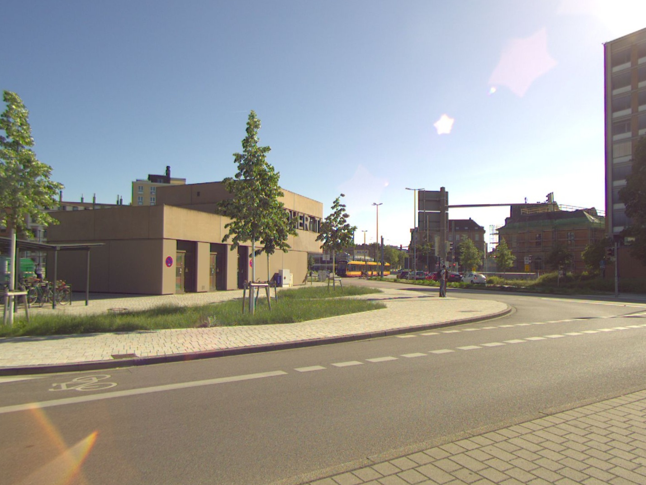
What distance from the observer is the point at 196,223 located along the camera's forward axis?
2552 cm

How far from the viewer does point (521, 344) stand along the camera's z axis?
8458mm

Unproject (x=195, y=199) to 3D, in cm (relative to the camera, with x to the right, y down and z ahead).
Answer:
(-968, -310, 3332)

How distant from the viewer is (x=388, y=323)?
1103 centimetres

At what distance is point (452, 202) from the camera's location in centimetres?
2684

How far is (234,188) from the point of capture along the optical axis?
45.8ft

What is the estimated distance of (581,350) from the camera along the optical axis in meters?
7.78

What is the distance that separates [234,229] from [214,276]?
1476 centimetres

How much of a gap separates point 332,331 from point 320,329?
0.90ft

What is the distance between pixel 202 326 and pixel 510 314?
31.2ft

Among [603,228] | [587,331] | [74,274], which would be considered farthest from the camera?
[603,228]

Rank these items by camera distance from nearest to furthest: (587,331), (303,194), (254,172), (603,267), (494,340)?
1. (494,340)
2. (587,331)
3. (254,172)
4. (303,194)
5. (603,267)

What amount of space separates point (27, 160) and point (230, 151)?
5394mm

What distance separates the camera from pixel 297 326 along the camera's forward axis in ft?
34.3

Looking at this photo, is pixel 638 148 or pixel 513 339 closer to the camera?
pixel 513 339

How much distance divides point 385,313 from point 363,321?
231 cm

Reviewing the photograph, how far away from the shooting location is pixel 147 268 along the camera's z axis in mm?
23047

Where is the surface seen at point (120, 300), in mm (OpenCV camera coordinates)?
(-8728, 2419, 18727)

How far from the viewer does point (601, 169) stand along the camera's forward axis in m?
76.3

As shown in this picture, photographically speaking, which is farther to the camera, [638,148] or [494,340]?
[638,148]

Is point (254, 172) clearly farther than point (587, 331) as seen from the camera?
Yes

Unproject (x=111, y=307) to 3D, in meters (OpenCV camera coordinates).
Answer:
(-7.35, 2.17, 15.13)

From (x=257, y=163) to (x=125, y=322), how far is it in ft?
19.5
